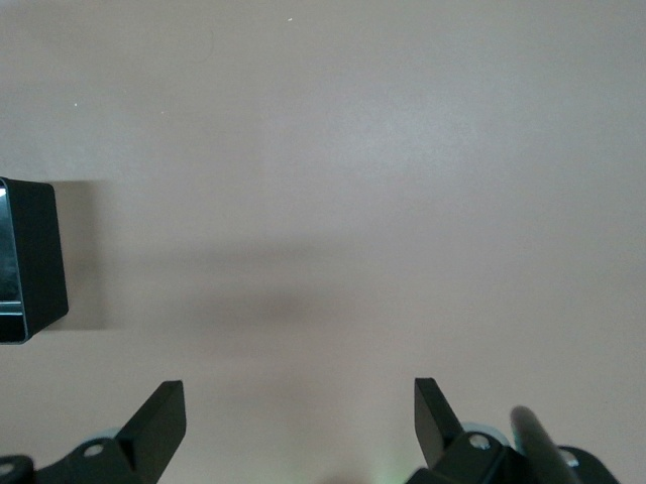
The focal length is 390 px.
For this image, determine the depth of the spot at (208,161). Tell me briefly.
It's 61.4 cm away.
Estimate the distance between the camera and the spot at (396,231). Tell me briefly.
Depth: 61.8 cm.
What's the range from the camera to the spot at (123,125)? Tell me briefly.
Maybe 61.1 cm.
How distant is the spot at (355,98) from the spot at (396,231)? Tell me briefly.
The distance is about 21.3 cm.
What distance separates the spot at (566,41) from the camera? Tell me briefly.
Around 56.5 cm.
